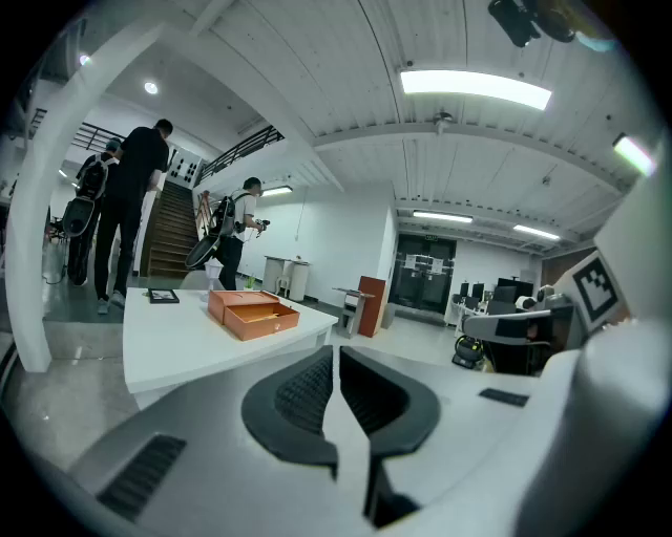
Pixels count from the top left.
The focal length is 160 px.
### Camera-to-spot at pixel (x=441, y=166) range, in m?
1.99

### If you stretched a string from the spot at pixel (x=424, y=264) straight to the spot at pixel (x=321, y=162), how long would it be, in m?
4.28

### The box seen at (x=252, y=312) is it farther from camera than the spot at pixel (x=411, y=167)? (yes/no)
No.

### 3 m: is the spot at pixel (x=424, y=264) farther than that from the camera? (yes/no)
Yes.

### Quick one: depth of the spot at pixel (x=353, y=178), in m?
3.00

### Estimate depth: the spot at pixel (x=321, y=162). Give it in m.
2.32

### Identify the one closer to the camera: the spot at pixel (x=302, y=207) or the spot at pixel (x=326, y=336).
spot at pixel (x=326, y=336)

